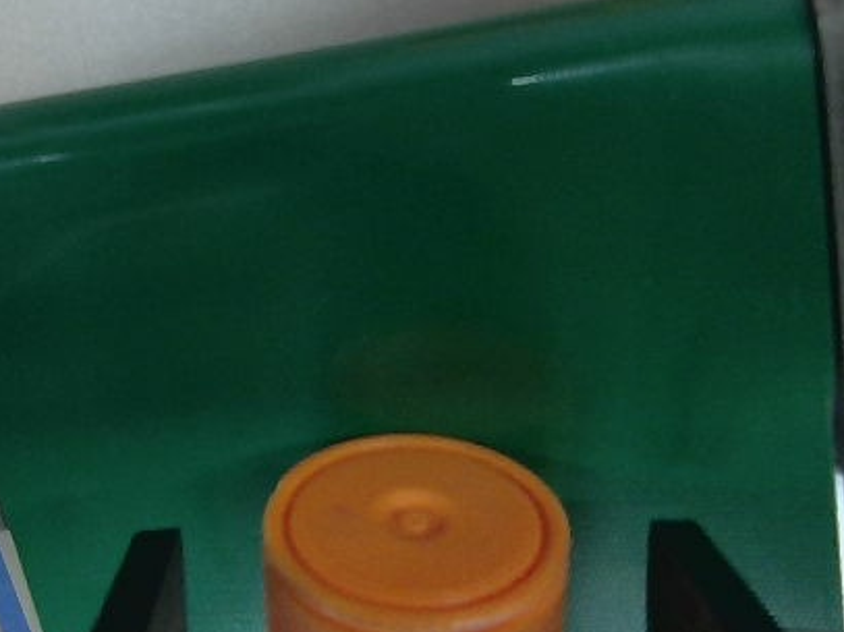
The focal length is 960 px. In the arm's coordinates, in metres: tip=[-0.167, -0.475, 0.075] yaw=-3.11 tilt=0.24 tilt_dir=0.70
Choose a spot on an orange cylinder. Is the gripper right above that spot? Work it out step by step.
Orange cylinder: pixel (415, 548)
Spot straight below the gripper: (410, 563)
Error right in the picture ≈ 0.002 m
Error up in the picture ≈ 0.013 m
Picture right, in the arm's axes = (cos(yaw), sin(yaw)) = (cos(-3.11), sin(-3.11)) = (-1.000, -0.032)
Picture up, in the arm's axes = (-sin(yaw), cos(yaw)) = (0.032, -1.000)
Move = error right · picture right + error up · picture up = 0.002 · (-1.000, -0.032) + 0.013 · (0.032, -1.000) = (-0.002, -0.013) m
Goal = tip + move = (-0.167, -0.475) + (-0.002, -0.013) = (-0.169, -0.488) m
Length of the move = √((-0.002)² + (-0.013)²) = 0.013 m
Lined up (within 0.02 m)? 0.013 < 0.02, so yes
